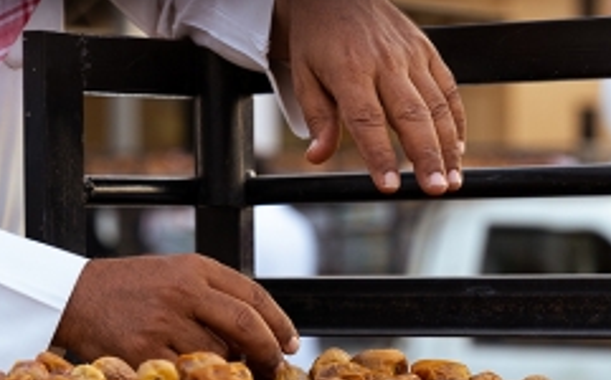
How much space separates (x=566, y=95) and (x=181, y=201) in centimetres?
918

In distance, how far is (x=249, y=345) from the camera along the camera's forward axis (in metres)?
1.37

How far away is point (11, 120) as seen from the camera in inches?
70.8

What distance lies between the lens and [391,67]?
1497 mm

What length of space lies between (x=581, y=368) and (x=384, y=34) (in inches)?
178

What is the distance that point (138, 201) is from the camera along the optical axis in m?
1.75

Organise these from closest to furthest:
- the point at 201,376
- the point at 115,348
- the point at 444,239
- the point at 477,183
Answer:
the point at 201,376, the point at 115,348, the point at 477,183, the point at 444,239

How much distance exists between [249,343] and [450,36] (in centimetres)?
48

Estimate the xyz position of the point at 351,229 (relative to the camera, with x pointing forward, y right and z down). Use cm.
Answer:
(741, 21, 18)

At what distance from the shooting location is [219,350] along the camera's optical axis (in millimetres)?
1365

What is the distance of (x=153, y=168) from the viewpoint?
805 centimetres

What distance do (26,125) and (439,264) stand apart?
4.32 meters

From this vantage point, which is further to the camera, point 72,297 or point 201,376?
point 72,297

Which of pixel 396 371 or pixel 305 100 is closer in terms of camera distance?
pixel 396 371

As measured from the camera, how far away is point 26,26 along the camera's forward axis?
5.82ft

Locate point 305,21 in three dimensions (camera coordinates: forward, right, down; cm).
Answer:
(161, 0, -17)

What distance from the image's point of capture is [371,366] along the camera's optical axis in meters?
1.29

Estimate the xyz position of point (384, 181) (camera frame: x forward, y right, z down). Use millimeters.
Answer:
(1503, 73, -8)

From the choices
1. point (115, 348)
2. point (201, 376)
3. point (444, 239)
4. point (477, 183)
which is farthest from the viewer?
point (444, 239)

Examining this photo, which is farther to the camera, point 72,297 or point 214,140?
point 214,140

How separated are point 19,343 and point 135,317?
112mm

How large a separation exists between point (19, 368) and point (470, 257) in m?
4.77

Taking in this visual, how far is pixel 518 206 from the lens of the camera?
241 inches
